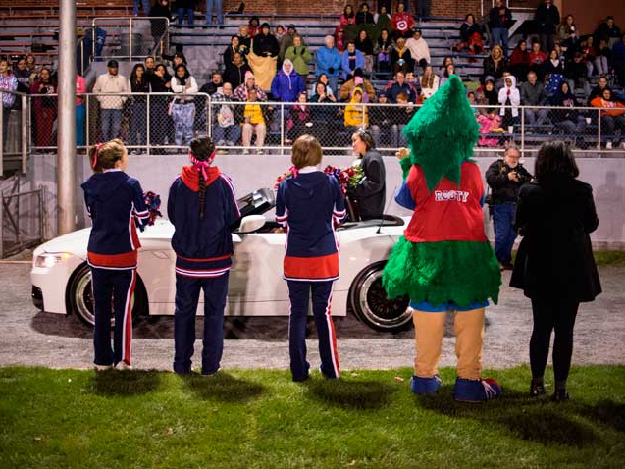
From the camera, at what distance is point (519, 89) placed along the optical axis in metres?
18.4

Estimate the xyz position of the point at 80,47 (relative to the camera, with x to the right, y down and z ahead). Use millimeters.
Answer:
(-4884, -3943, 19196)

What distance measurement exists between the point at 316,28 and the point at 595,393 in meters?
17.8

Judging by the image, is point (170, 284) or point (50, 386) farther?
point (170, 284)

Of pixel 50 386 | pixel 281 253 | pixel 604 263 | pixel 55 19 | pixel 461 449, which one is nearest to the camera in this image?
pixel 461 449

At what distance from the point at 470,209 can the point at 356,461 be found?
2.08 meters

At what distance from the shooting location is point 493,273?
646 cm

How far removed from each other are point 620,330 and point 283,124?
318 inches

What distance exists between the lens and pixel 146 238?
8987 millimetres

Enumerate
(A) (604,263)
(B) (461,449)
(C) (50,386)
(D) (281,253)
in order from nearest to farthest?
(B) (461,449) < (C) (50,386) < (D) (281,253) < (A) (604,263)

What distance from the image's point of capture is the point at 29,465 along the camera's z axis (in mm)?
5257

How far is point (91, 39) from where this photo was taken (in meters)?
19.9

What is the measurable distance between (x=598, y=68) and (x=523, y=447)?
17.4 meters

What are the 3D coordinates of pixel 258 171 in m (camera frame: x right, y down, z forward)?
(-0.96, -1.12, 16.15)

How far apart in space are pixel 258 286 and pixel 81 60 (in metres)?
11.9

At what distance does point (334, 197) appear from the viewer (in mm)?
6951

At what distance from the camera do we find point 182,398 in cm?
646

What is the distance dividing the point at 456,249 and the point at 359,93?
10544 mm

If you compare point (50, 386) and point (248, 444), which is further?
point (50, 386)

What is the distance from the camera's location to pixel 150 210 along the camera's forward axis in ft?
28.6

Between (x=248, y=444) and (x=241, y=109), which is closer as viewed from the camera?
(x=248, y=444)

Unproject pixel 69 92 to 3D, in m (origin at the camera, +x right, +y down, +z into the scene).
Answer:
(-3.87, -2.26, 14.48)

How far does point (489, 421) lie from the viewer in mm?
6021
